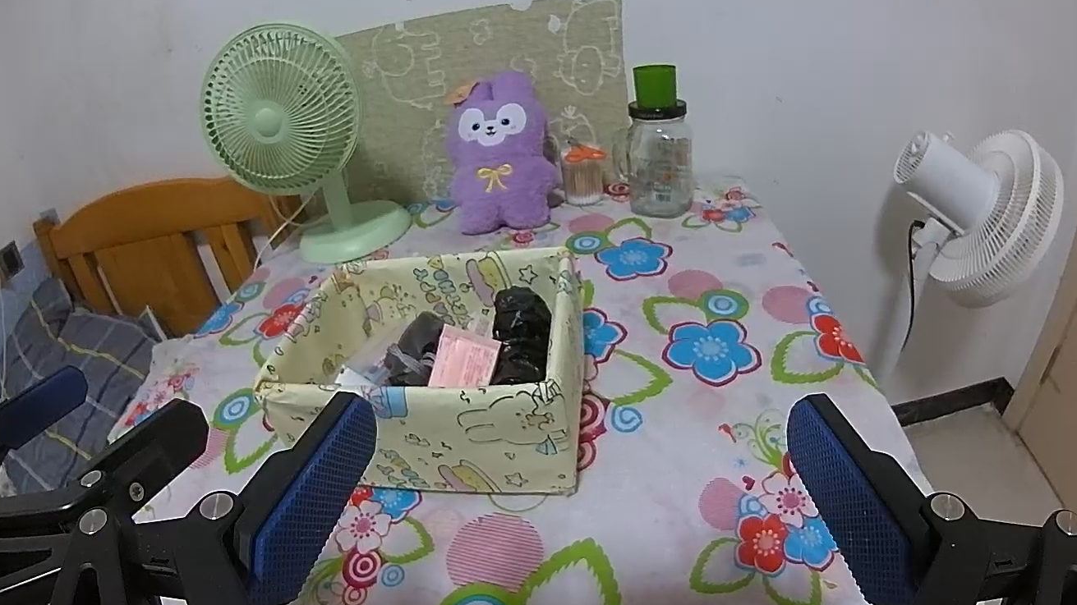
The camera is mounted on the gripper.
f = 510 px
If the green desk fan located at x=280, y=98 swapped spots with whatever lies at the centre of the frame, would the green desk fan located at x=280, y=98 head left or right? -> right
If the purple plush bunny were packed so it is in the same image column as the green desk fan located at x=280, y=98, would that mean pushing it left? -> yes
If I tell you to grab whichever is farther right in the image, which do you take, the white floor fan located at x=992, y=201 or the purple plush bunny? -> the white floor fan
